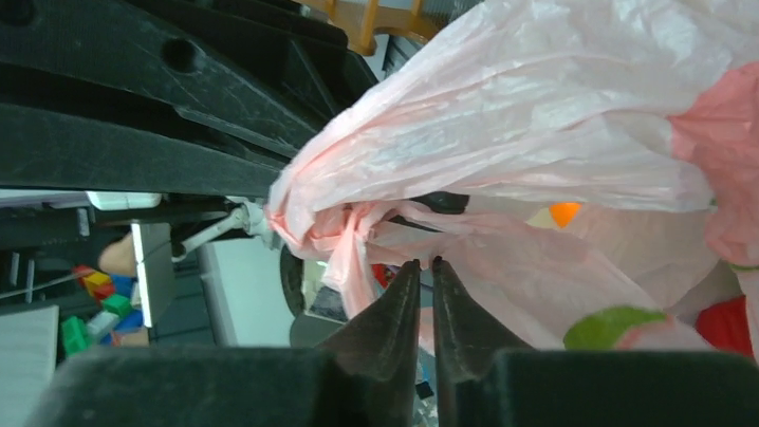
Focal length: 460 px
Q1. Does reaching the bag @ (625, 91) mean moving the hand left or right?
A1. right

